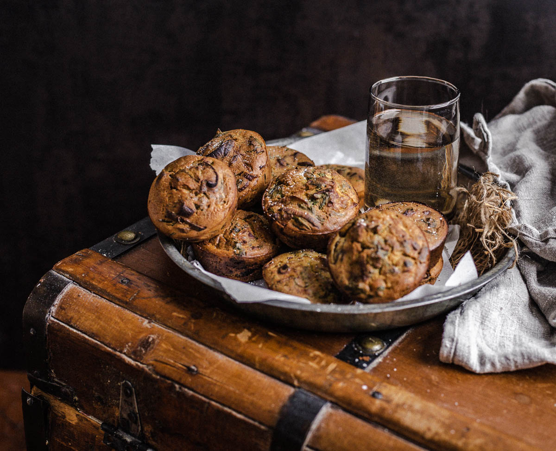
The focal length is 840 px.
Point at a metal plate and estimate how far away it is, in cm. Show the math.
Pixel: (356, 311)
Opposite edges: (164, 250), (508, 267)
Span in the image = √((508 - 164)² + (267 - 250)²) = 344 px
Real span ≈ 23.9 cm
Distance from the camera = focal length × real span / span in the image = 840 × 23.9 / 344 = 58.4 cm
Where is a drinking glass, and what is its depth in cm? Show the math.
Pixel: (412, 142)
Opposite edges: (411, 200), (413, 77)
Span in the image = √((413 - 411)² + (200 - 77)²) = 123 px
Real span ≈ 10.2 cm
Distance from the camera = focal length × real span / span in the image = 840 × 10.2 / 123 = 69.7 cm
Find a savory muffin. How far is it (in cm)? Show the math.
Pixel: (378, 256)
Opposite edges: (331, 271), (426, 242)
Span in the image = √((426 - 331)² + (271 - 242)²) = 99 px
Real span ≈ 6.8 cm
Distance from the camera = focal length × real span / span in the image = 840 × 6.8 / 99 = 57.7 cm
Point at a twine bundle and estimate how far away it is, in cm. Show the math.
Pixel: (484, 222)
Opposite edges: (478, 273), (489, 172)
Span in the image = √((489 - 478)² + (273 - 172)²) = 102 px
Real span ≈ 8.3 cm
Distance from the camera = focal length × real span / span in the image = 840 × 8.3 / 102 = 68.4 cm
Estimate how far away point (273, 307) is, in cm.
57.2
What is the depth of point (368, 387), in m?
0.56
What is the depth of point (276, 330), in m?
0.61
